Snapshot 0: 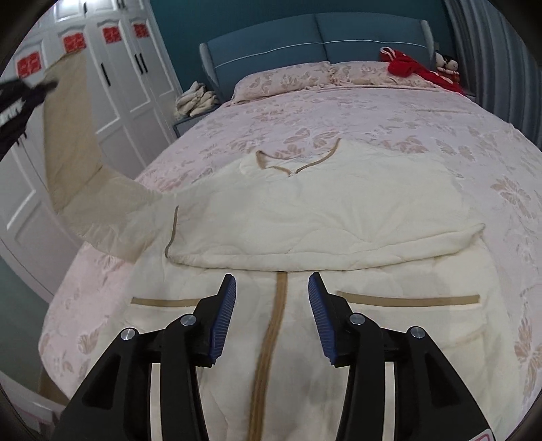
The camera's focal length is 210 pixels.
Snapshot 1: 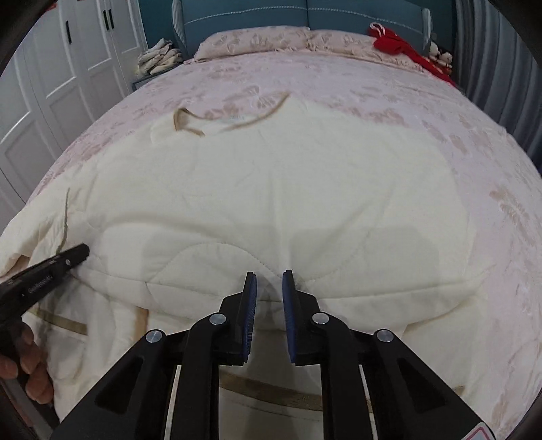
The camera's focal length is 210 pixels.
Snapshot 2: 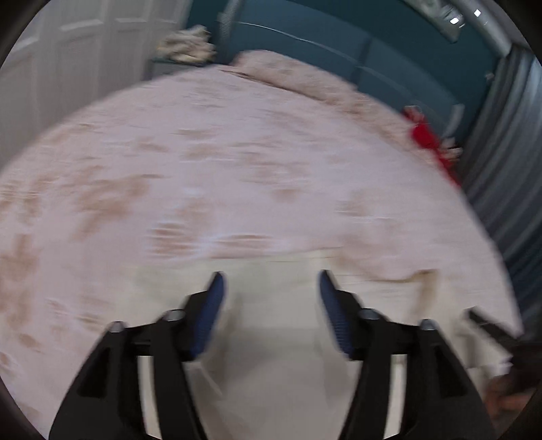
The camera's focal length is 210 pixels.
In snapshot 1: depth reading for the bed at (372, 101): 13 inches
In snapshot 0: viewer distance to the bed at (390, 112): 22 inches
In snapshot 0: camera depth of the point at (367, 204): 10 inches
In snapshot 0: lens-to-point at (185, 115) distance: 62 inches
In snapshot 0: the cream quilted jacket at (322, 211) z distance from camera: 11 inches
